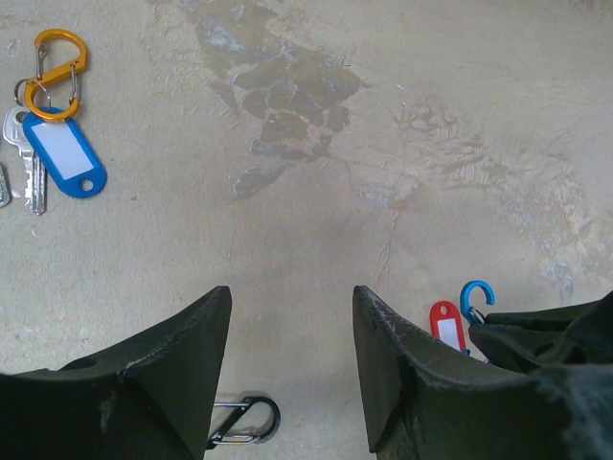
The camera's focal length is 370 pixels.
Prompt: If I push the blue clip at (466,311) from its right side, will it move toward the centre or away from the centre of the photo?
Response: toward the centre

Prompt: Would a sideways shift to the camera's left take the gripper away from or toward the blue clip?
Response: away from

